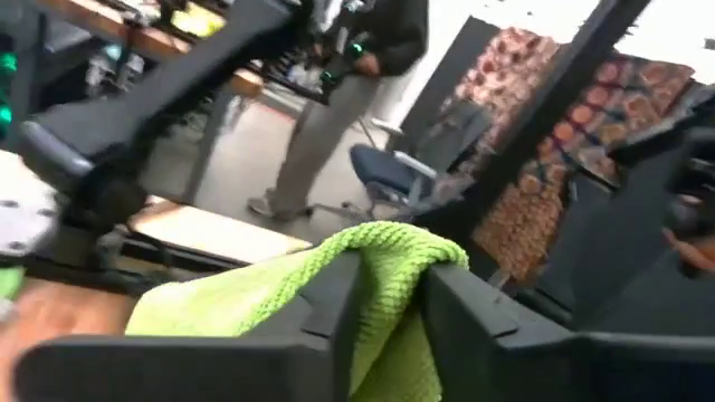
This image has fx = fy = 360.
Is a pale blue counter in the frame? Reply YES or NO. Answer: NO
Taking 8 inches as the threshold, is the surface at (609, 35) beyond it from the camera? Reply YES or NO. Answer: YES
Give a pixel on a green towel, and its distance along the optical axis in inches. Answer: (384, 241), 4 inches
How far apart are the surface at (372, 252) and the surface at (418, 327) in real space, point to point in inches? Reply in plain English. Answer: Somewhere around 1 inch.
